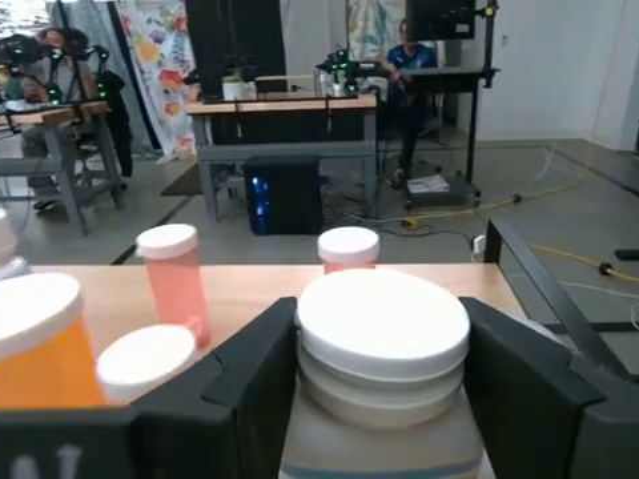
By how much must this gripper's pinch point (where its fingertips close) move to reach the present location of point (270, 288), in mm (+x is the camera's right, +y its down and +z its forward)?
(-46, 12, 170)

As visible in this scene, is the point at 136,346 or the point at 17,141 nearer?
the point at 136,346

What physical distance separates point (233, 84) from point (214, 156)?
517mm

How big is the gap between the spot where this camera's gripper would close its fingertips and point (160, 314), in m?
0.156

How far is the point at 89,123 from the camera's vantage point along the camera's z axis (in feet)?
10.710

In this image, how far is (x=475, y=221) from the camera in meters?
2.657

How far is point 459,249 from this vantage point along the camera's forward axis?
7.588ft

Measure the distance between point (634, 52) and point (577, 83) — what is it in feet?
1.794

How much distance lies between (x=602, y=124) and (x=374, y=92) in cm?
281.0

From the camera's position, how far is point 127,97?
450.0cm

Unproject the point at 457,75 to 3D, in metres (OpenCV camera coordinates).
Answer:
(0.927, -1.104, 2.873)

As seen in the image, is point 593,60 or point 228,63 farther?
point 593,60

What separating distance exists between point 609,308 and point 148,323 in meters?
1.996

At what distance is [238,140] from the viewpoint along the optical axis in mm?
3107

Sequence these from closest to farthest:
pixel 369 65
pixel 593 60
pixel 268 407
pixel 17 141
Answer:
pixel 268 407 → pixel 369 65 → pixel 17 141 → pixel 593 60

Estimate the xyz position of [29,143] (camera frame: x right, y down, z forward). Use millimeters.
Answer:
(-2025, -677, 3127)

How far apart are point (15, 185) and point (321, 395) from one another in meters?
4.083

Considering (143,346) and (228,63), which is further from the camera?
(228,63)

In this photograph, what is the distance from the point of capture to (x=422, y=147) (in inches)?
162.34

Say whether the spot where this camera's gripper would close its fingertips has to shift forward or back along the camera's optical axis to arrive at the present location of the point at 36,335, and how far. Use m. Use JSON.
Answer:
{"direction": "forward", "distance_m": 0.030}

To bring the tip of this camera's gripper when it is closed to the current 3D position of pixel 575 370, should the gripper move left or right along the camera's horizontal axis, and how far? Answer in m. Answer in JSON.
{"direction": "right", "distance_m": 0.024}

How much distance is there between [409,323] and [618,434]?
4.6 cm

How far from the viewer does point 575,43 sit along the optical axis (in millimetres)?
4087

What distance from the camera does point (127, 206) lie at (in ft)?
10.968

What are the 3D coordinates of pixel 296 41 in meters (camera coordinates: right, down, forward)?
(-0.194, -1.690, 3.725)

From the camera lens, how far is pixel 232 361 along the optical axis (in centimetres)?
7.1

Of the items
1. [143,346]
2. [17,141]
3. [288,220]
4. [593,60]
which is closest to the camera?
[143,346]
